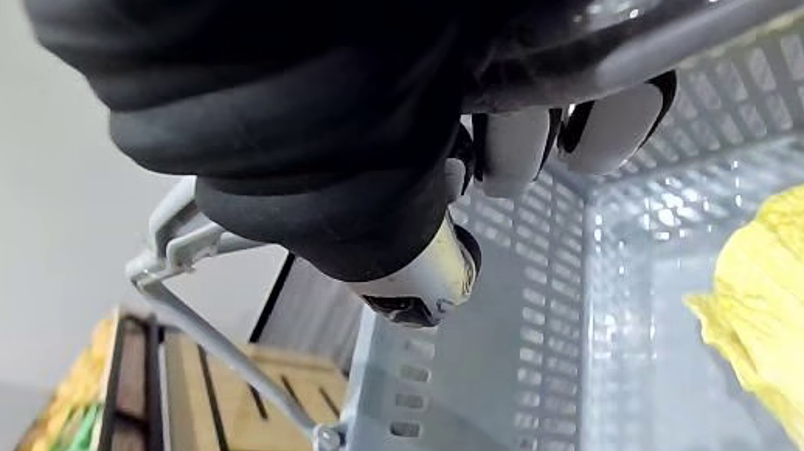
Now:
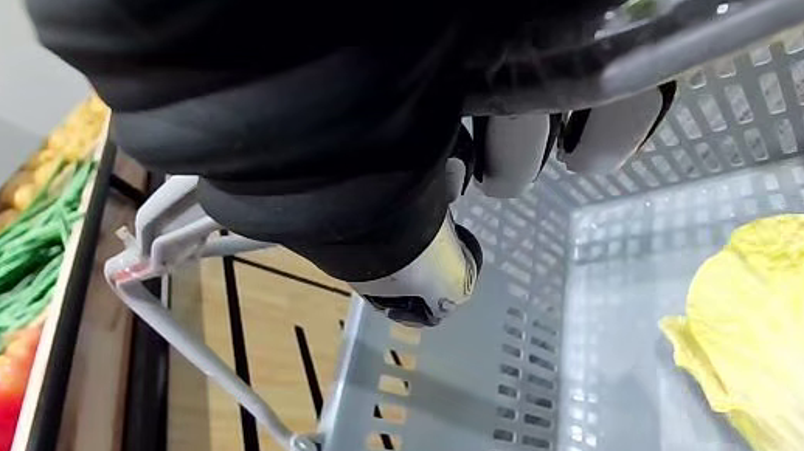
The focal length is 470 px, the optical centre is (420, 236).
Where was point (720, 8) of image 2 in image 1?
on the gripper
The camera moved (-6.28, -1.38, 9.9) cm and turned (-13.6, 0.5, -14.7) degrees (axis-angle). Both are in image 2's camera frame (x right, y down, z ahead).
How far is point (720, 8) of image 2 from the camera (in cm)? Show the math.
Match in image 1: it moves with the camera, so can't triangulate
Estimated depth ~ 5.2 cm
